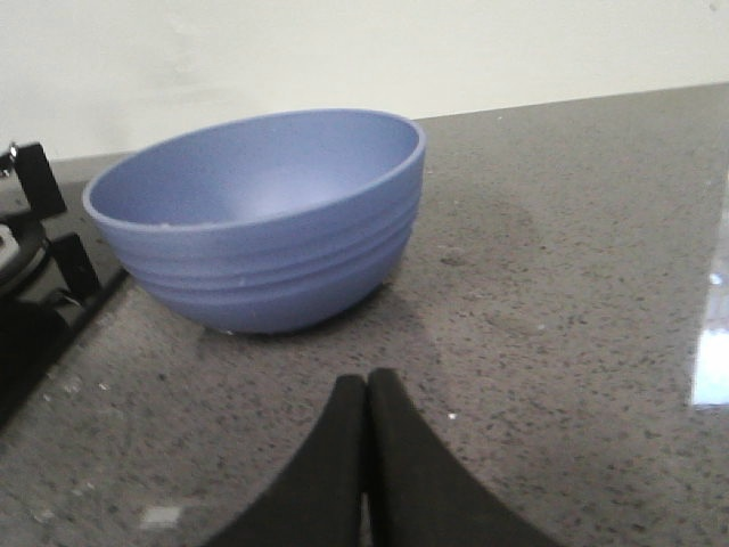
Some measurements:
How far does the TCP still need to travel forward to reach the level of the bowl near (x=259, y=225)? In cm, please. No need to be exact. about 8 cm
For the gripper to line up with the bowl, what vertical move in the gripper's frame is needed? In cm, please. No need to be exact. 2 cm up
Is the bowl left or right of the robot hand? left
